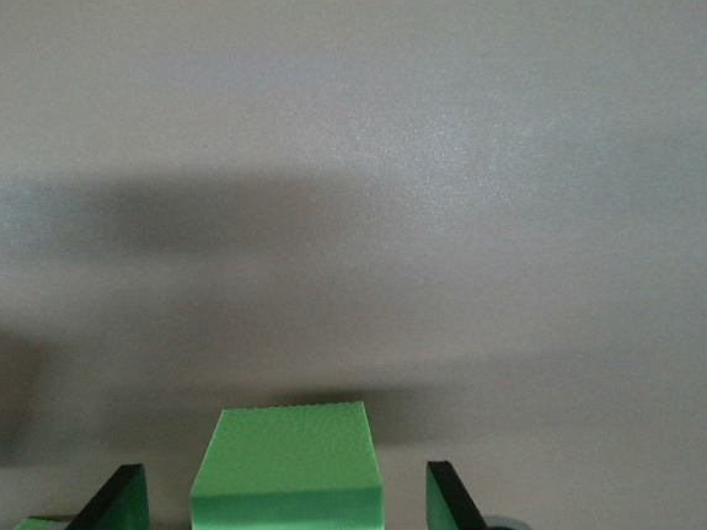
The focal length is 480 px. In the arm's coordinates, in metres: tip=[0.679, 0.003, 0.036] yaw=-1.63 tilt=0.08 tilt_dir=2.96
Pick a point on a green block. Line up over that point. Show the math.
Green block: pixel (287, 514)
Spot straight below the gripper: (287, 469)
Offset right in the picture ≈ 0.001 m
Offset up in the picture ≈ -0.001 m
Picture right, in the arm's axes = (cos(yaw), sin(yaw)) = (cos(-1.63), sin(-1.63)) = (-0.059, -0.998)
Picture up, in the arm's axes = (-sin(yaw), cos(yaw)) = (0.998, -0.059)
Move = offset right * picture right + offset up * picture up = 0.001 * (-0.059, -0.998) + (-0.001) * (0.998, -0.059) = (-0.001, -0.001) m
Goal = tip + move = (0.679, 0.003) + (-0.001, -0.001) = (0.678, 0.002) m
Length of the move = sqrt((-0.001)^2 + (-0.001)^2) = 0.001 m
Already lined up (within 0.02 m)? 0.001 < 0.02, so yes
